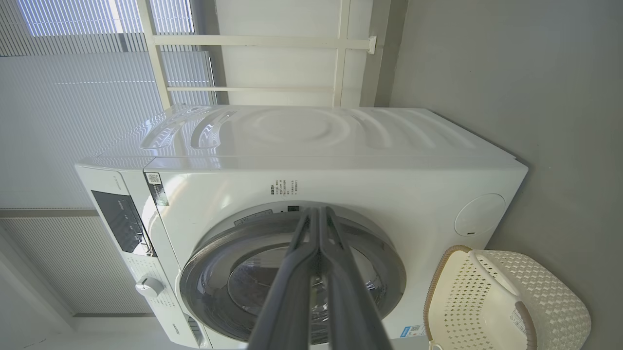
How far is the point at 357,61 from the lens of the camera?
1071 millimetres

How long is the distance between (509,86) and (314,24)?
0.77m

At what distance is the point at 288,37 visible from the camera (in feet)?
3.19

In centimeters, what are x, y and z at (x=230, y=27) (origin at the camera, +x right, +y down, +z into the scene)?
(-32.8, -59.6, 95.4)

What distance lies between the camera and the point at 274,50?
1017mm

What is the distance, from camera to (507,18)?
461mm

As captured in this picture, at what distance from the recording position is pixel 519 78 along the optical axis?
0.44m

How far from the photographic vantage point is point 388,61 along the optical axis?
932mm

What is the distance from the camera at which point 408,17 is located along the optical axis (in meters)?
0.85

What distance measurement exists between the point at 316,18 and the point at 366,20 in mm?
208

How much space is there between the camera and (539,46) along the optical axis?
0.40m

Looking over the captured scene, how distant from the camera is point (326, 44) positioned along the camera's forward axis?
1.00 metres

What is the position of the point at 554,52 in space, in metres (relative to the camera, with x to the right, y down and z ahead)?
(0.406, -0.204, 0.377)

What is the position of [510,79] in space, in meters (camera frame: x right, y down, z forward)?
(0.399, -0.189, 0.463)

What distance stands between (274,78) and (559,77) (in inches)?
37.38

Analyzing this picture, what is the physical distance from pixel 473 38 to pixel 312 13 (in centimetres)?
63.6

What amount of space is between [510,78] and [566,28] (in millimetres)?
118
